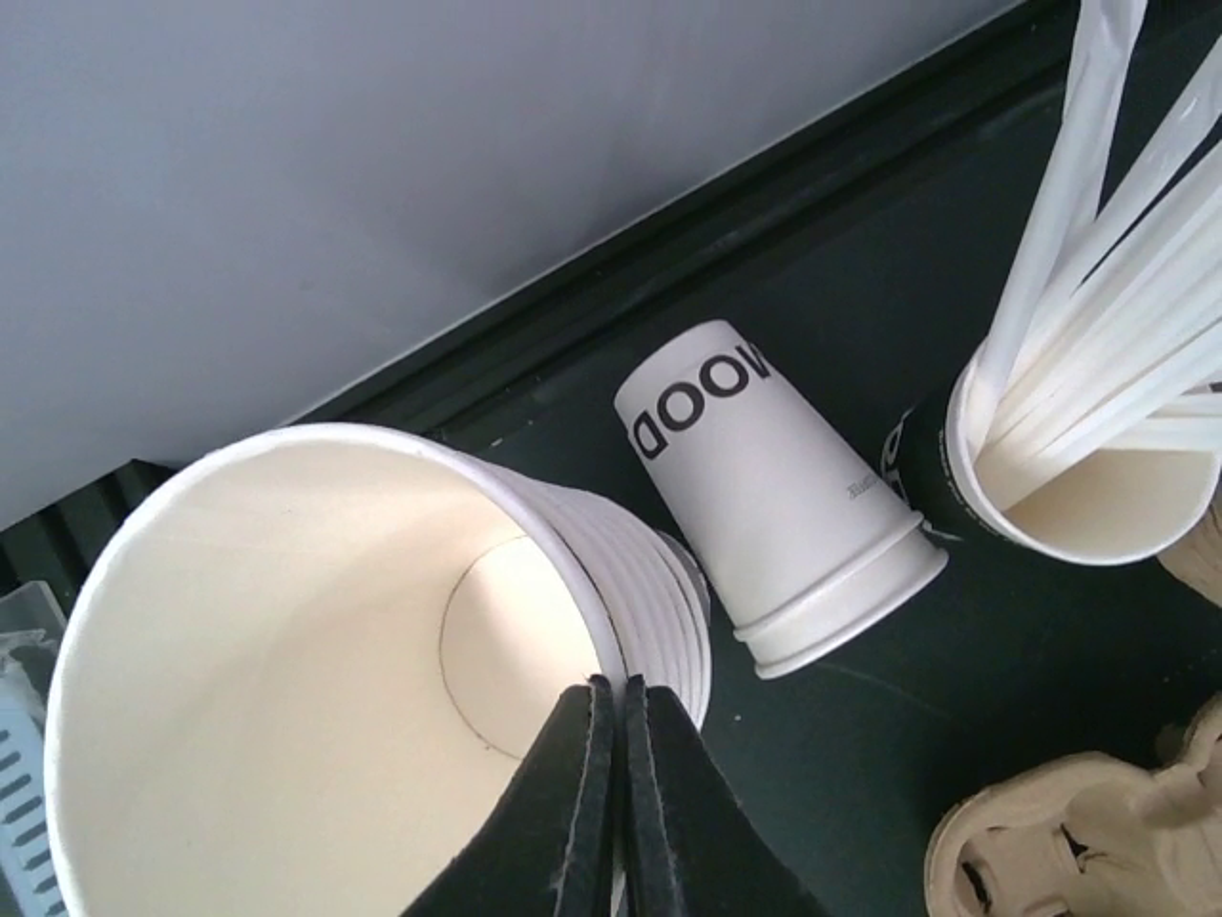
depth of the white cup near (808,545)
In m, please. -> Roughly 0.266 meters.
The length of the white cup near (808,545) is what? In m, please. -> 0.128 meters or so.
